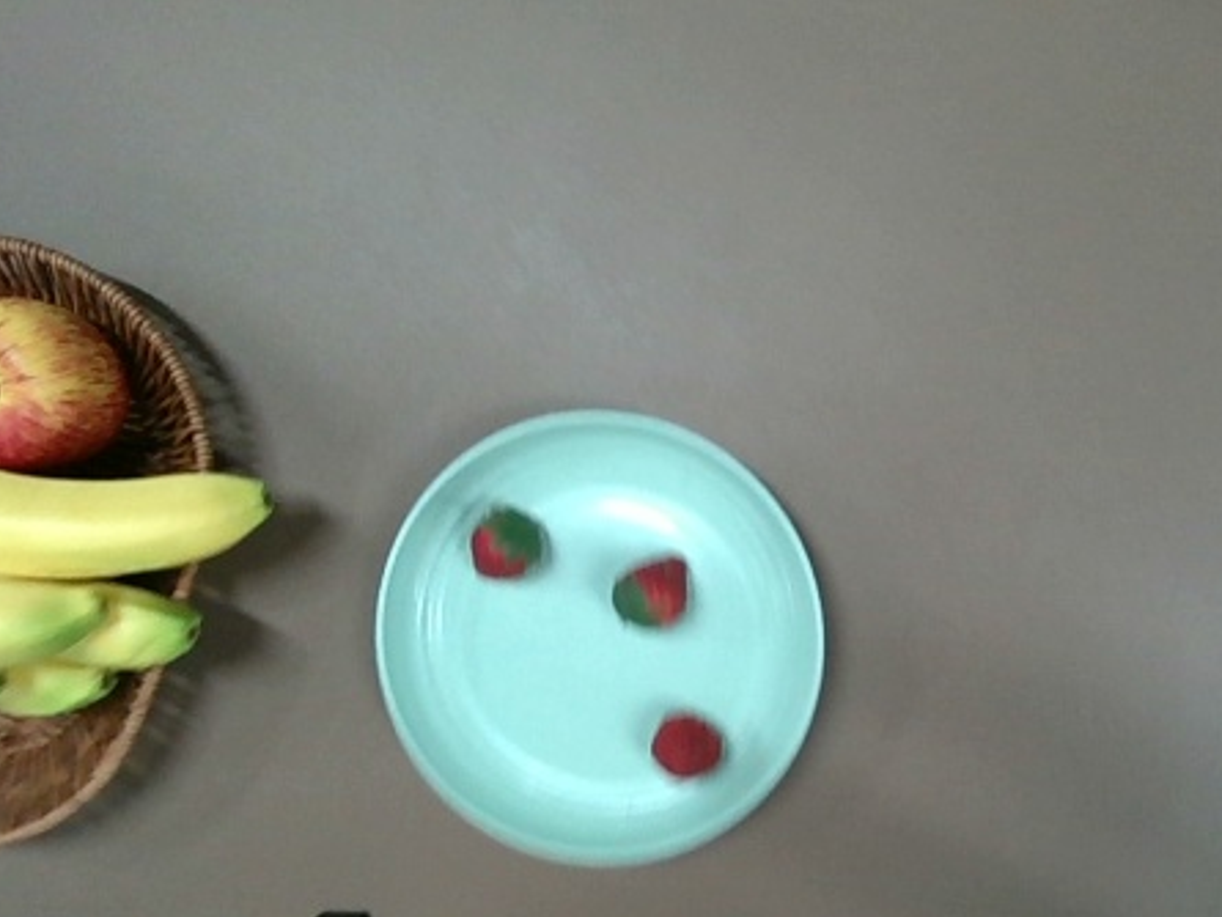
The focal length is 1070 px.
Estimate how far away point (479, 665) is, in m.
0.487
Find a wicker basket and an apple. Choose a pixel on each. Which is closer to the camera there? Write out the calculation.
Wicker basket: at (34, 764), depth ≈ 49.7 cm
Apple: at (20, 377), depth ≈ 41.9 cm
Compare the depths: 41.9 < 49.7
Answer: apple
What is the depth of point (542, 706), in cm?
48.7
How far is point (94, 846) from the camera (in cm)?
51.4
